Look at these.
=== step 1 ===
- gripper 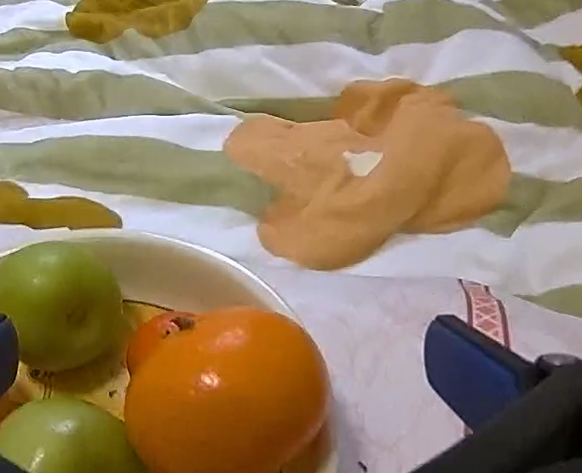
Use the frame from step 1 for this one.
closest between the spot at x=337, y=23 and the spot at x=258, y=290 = the spot at x=258, y=290
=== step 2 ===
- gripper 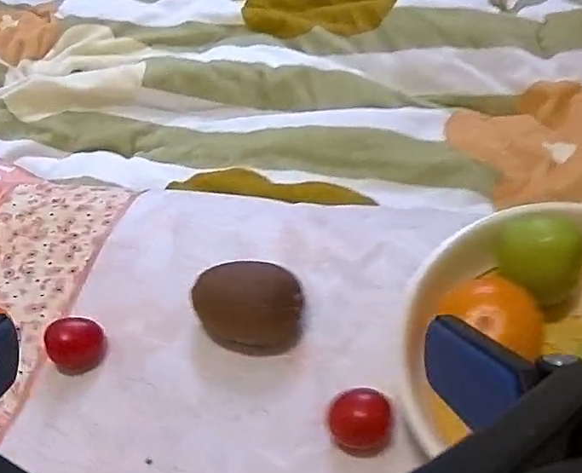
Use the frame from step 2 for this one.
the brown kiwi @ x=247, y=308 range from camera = 351 millimetres
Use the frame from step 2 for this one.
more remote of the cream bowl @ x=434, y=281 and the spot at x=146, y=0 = the spot at x=146, y=0
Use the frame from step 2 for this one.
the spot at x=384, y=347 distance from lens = 356 millimetres
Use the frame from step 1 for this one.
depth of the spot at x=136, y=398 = 184 millimetres
